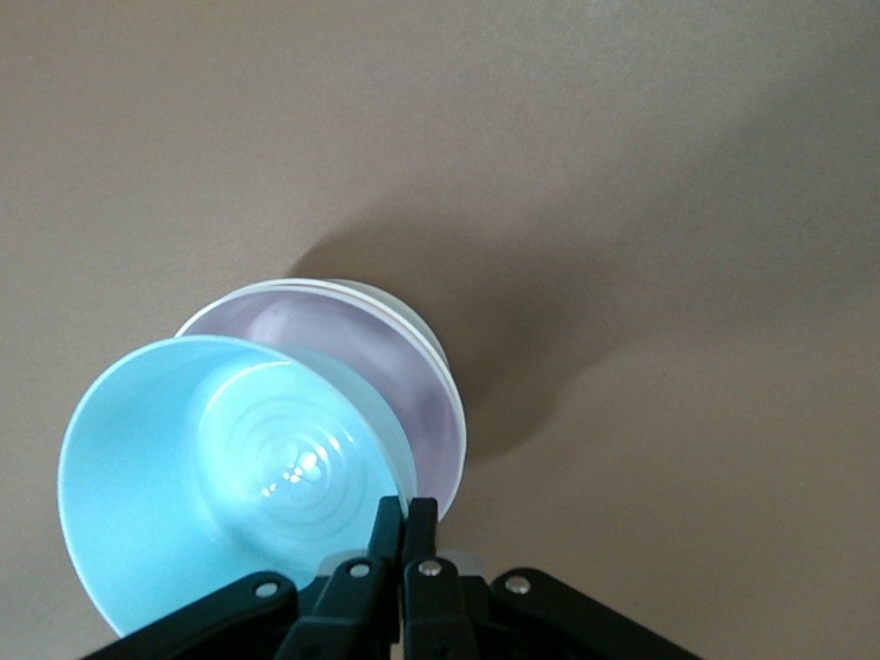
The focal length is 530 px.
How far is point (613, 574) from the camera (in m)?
0.248
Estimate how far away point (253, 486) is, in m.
0.195
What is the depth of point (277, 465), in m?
0.194
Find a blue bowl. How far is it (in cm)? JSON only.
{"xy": [220, 475], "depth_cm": 19.4}
